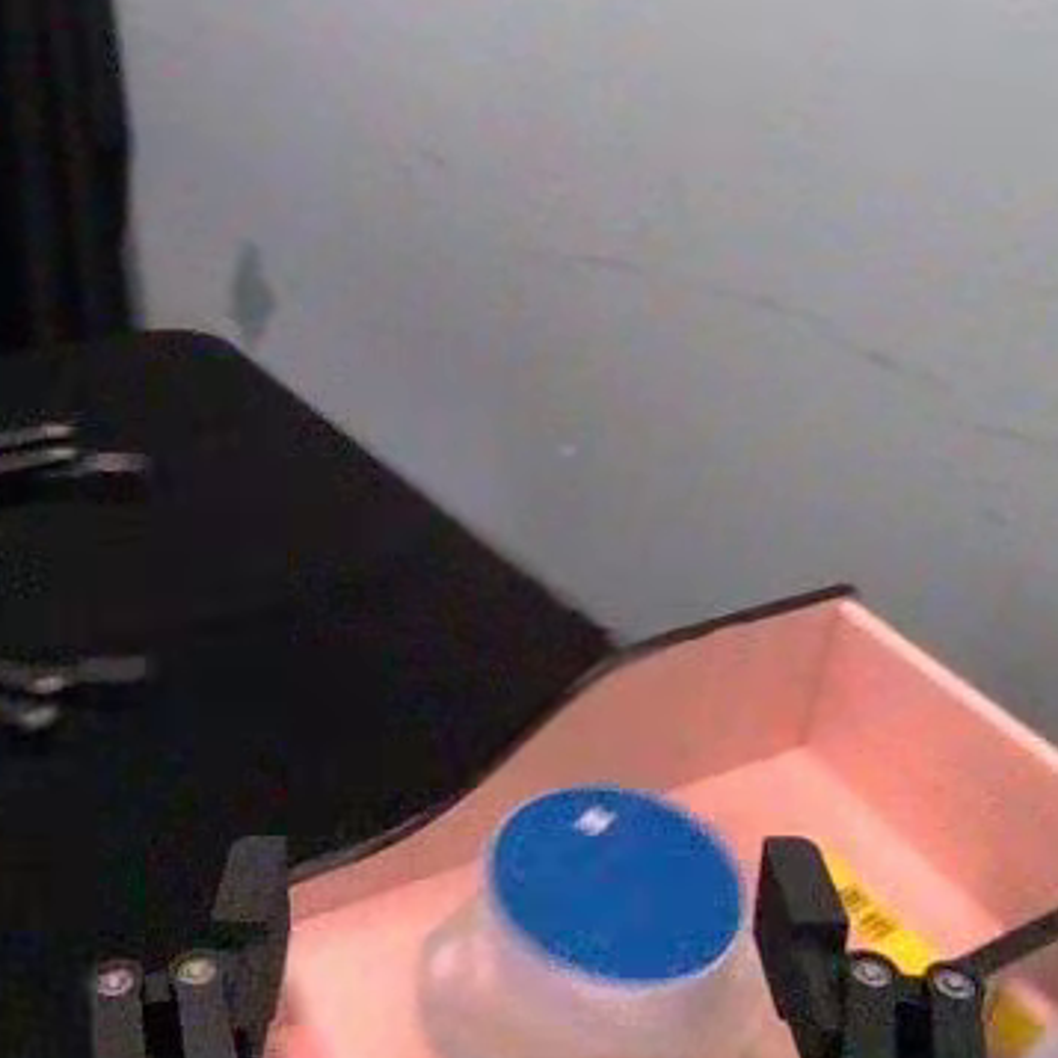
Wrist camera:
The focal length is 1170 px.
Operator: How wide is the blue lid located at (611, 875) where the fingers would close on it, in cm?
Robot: 4.8 cm
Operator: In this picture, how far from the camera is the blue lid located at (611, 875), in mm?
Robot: 226 mm
